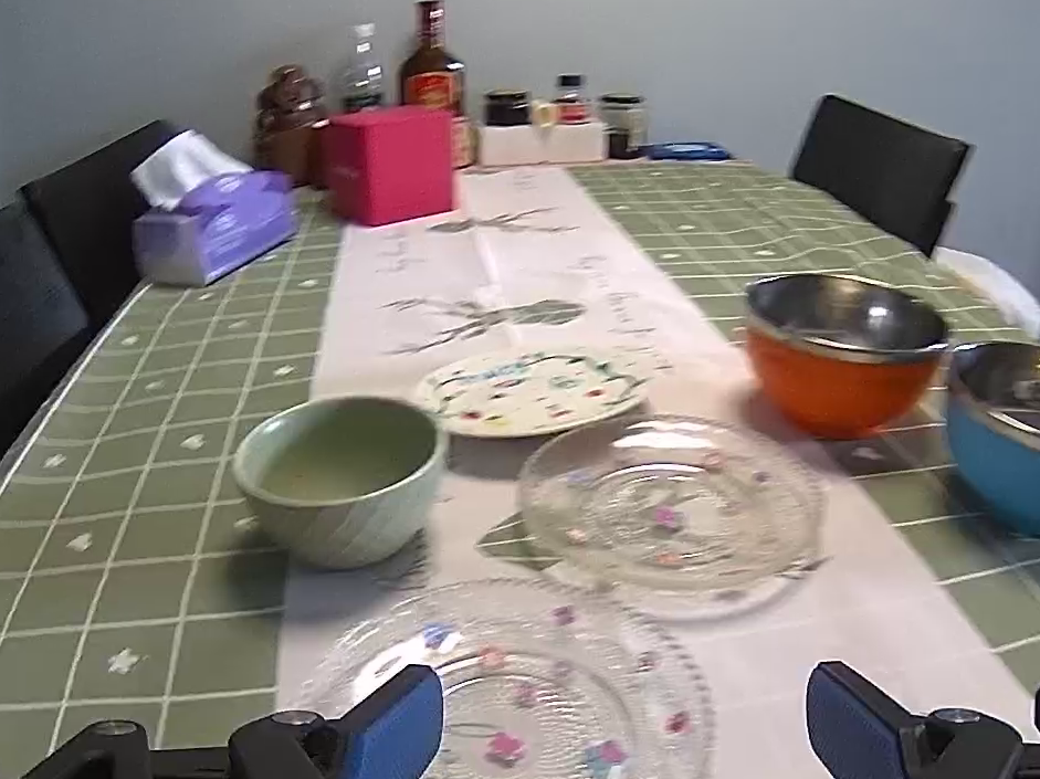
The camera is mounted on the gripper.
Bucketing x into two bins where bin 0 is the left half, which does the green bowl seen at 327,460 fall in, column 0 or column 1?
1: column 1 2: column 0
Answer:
2: column 0
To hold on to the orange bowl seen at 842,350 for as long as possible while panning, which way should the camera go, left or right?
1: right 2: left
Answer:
1: right
